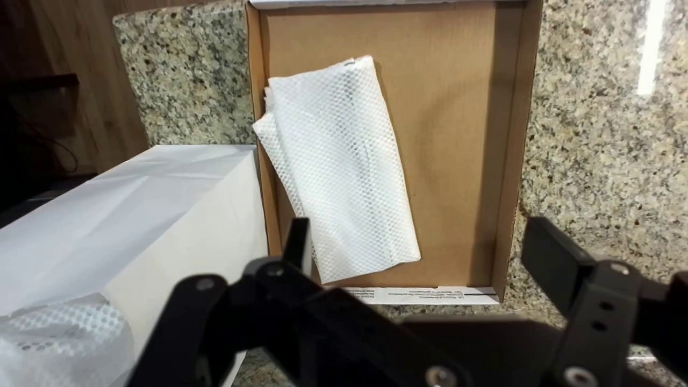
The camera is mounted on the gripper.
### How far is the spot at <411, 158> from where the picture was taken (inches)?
Roughly 20.9 in

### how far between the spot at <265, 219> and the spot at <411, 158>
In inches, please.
Roughly 8.3 in

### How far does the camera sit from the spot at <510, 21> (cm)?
Roughly 46.6 cm

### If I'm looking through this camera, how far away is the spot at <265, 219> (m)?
Roughly 0.524 m

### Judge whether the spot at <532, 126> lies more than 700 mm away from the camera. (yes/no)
No

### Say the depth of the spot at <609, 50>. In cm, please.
Roughly 47.1 cm

